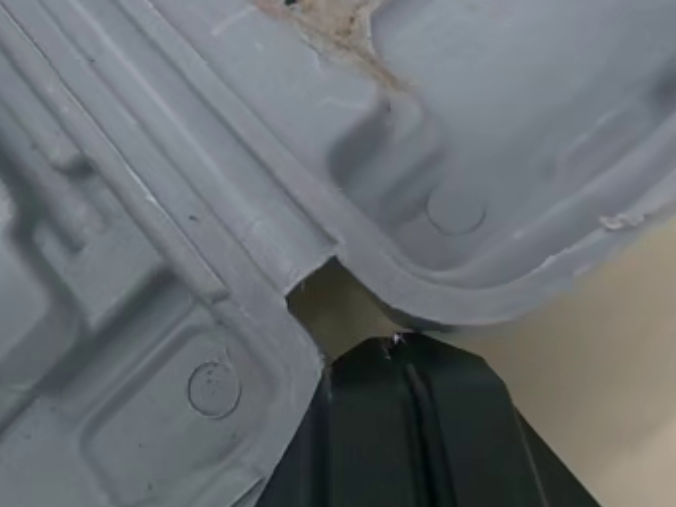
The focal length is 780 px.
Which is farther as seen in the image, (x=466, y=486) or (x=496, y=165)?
(x=496, y=165)

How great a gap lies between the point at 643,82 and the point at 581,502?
0.205 ft

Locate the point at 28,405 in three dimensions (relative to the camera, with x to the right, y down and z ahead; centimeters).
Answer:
(-4.5, 2.2, 11.0)

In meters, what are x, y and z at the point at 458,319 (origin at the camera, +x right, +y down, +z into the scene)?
(0.013, 0.007, 0.088)

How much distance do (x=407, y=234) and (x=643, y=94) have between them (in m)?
0.036

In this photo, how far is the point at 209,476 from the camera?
10.1 centimetres

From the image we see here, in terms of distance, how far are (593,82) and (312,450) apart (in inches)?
2.67

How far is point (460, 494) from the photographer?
63 millimetres

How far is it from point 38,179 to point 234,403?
0.044 m

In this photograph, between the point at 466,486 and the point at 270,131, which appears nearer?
the point at 466,486

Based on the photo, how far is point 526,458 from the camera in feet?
0.225

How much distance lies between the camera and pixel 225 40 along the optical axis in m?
0.104

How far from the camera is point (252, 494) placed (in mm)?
95

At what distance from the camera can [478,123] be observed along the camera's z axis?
11.0 centimetres

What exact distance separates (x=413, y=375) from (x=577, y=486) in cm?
2.1

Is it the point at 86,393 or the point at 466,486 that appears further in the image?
the point at 86,393

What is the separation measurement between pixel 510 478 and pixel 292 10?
0.079 m

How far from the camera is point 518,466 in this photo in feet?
0.221

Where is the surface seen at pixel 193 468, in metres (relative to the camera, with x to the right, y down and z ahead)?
(-0.019, 0.029, 0.102)

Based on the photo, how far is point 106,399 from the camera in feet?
0.354

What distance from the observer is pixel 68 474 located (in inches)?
4.26
